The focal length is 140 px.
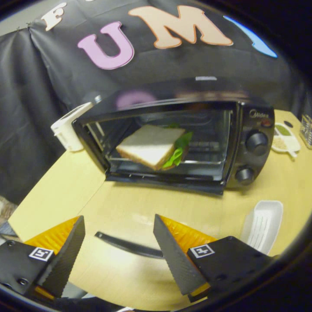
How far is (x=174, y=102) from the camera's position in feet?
0.560

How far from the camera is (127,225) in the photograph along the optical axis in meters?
0.247

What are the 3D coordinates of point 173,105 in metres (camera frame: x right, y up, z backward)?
(0.024, 0.072, -0.168)

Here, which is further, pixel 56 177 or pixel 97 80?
pixel 97 80

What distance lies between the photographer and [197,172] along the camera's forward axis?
27.6cm

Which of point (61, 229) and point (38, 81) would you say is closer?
point (61, 229)

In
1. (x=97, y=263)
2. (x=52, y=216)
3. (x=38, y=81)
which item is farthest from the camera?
(x=38, y=81)

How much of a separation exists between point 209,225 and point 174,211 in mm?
77

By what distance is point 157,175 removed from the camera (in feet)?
0.943

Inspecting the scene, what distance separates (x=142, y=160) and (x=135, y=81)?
583mm

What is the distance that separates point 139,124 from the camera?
1.402 feet

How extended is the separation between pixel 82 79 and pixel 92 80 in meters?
0.067

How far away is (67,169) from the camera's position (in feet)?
1.404

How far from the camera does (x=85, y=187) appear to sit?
0.348 m

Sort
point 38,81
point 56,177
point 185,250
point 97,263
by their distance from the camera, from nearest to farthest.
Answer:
point 185,250
point 97,263
point 56,177
point 38,81

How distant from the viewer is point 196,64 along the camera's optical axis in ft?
1.528

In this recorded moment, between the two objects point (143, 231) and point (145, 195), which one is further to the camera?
point (145, 195)

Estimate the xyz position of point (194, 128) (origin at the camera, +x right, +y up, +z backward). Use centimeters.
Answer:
(11.0, 8.7, -38.2)

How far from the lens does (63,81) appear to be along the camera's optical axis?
1.943 feet

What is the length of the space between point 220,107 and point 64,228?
8.58 inches

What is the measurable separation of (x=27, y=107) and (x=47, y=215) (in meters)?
0.677

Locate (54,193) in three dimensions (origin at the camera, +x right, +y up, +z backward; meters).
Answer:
(-0.311, -0.139, -0.349)

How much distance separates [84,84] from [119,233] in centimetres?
83.4
